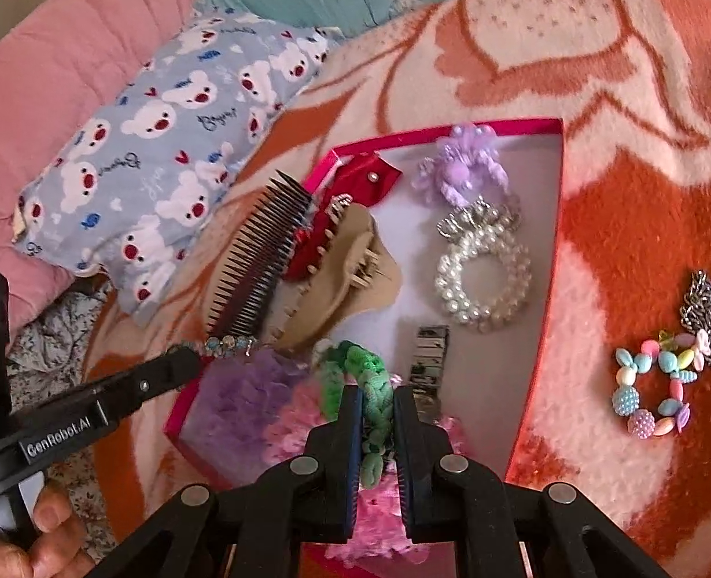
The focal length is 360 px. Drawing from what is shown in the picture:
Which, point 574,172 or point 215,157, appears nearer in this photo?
point 574,172

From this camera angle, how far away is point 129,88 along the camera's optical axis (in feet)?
1.24

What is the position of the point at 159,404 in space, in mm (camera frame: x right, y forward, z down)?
(-177, 274, 102)

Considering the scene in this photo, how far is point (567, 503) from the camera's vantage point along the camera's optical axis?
56 millimetres

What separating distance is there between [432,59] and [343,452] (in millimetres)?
430

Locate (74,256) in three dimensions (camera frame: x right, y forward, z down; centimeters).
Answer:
(-37.8, 36.8, -4.8)

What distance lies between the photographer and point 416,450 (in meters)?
0.08

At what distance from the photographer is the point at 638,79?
0.20 meters

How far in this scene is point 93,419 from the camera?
0.328 ft

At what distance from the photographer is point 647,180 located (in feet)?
0.55

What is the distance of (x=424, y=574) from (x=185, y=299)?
0.34 m

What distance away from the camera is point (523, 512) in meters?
0.06

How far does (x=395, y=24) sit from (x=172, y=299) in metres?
0.48

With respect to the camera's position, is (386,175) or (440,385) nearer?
(440,385)

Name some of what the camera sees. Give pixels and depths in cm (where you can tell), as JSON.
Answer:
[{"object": "green braided tie", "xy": [367, 369]}, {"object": "orange-and-cream blanket", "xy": [655, 98]}, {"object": "pink scrunchie", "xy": [371, 532], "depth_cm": 11.3}, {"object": "silver chain", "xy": [710, 318]}]

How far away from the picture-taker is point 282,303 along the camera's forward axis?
0.26m

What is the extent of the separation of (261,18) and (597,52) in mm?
508
